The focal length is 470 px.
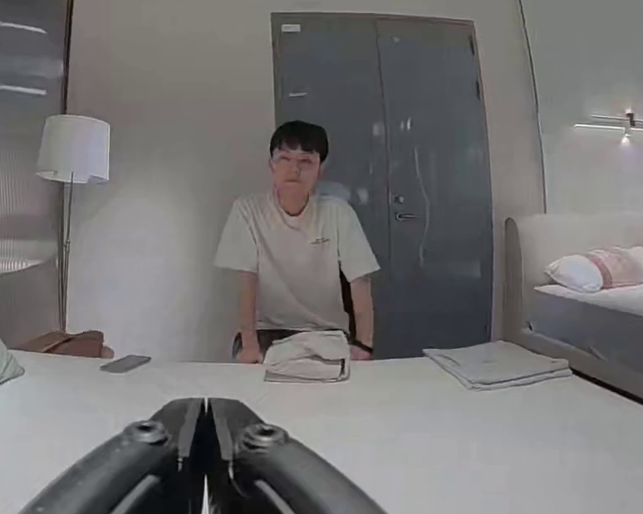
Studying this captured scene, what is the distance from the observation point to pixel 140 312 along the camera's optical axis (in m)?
2.683

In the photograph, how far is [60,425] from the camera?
30.66 inches

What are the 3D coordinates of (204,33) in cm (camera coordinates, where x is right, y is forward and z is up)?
(-70.9, 272.3, 143.3)

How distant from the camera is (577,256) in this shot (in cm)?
275.4

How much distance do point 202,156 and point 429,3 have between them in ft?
6.284

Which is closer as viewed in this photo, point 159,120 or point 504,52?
point 159,120

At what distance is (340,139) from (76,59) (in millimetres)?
1805

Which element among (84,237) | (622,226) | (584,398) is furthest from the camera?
(622,226)

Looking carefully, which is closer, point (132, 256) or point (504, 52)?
point (132, 256)

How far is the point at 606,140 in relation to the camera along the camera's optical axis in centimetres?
317.4

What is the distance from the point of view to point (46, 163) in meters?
1.915

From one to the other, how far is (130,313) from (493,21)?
10.458 feet

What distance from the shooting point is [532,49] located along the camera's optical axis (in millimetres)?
3064

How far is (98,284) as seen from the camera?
2.627 m

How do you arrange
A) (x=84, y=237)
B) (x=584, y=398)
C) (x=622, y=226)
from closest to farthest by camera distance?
(x=584, y=398) → (x=84, y=237) → (x=622, y=226)

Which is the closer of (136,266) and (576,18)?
(136,266)

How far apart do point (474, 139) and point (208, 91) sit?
178.1cm

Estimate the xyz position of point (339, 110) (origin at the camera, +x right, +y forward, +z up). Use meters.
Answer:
(0.132, 2.887, 0.911)

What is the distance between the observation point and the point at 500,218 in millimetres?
3095

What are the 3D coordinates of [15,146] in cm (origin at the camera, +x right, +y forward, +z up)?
(-153.4, 198.8, 54.5)

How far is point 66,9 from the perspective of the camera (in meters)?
2.505

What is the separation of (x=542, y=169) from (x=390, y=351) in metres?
1.630

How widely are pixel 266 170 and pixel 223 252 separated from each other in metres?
1.306
